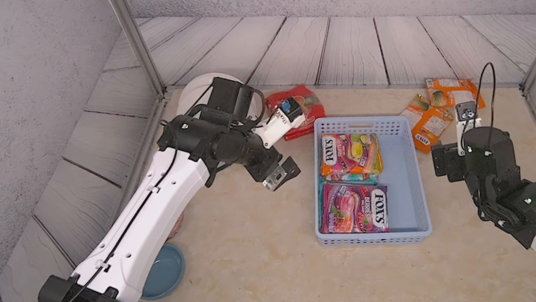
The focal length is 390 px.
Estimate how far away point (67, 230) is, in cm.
82.7
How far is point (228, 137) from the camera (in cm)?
55.0
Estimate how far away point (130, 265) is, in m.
0.419
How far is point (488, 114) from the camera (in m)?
1.159
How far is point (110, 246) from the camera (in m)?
0.429
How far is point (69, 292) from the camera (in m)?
0.398
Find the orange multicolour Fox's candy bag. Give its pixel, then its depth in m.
(344, 156), 1.017 m
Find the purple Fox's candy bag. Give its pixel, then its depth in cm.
(345, 209), 88.3 cm
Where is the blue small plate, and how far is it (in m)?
(166, 277), 0.817 m
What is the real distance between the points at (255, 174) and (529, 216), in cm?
42.3
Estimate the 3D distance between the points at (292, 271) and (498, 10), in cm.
86.2
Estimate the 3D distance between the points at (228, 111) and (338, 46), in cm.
62.4
